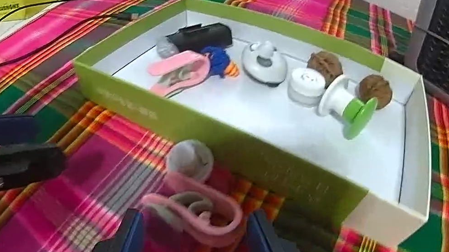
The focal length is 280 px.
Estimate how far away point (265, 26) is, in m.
0.232
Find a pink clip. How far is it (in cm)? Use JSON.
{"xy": [186, 69], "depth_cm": 20.0}
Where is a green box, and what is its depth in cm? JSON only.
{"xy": [332, 199], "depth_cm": 12.3}
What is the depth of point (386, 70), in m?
0.187
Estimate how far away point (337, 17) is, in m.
0.318
